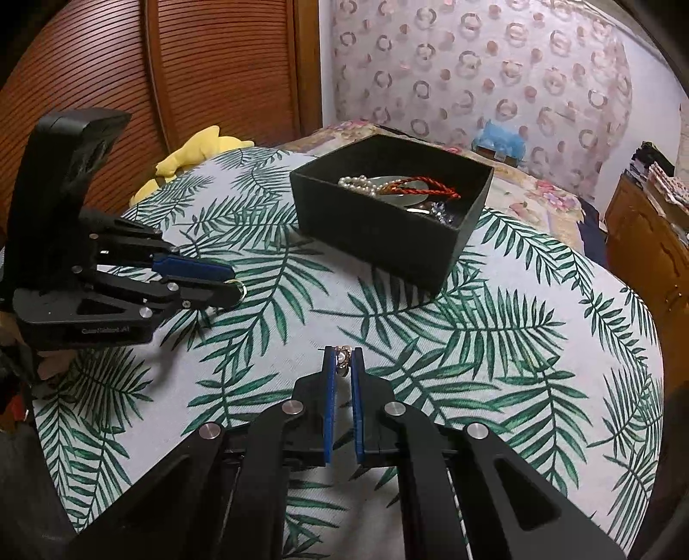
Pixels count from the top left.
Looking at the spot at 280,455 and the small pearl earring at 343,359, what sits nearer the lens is the spot at 280,455.
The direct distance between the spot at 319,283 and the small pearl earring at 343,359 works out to 7.5 cm.
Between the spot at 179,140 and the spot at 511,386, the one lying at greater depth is the spot at 179,140.
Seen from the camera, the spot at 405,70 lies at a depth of 141.8 cm.
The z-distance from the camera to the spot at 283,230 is 22.6 cm.
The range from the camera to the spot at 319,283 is 18.5 cm.
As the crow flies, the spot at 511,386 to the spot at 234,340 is 17.3 cm.
